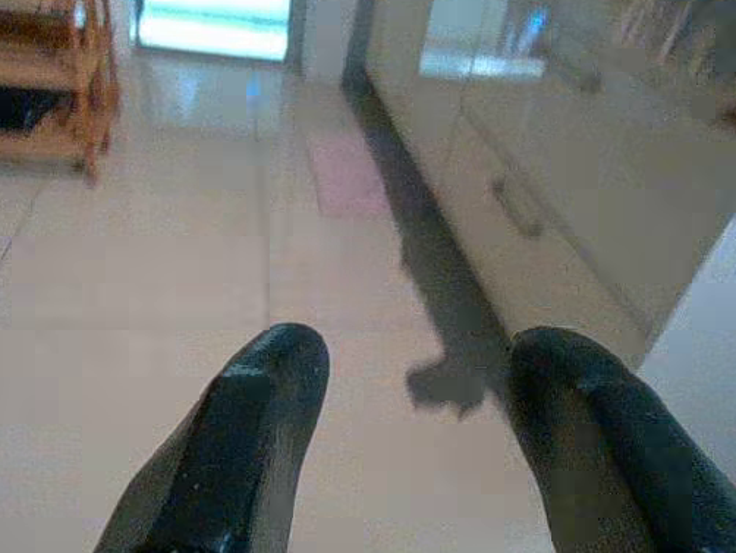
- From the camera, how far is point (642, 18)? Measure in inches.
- 30.9 in.
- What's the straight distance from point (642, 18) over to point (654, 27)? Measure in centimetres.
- My estimate is 3.1 cm.
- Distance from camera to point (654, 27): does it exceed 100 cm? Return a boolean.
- false
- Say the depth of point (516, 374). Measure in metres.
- Maybe 0.100 m.
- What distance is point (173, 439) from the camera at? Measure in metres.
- That's 0.071 m.
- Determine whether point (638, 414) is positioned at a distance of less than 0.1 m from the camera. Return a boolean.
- true
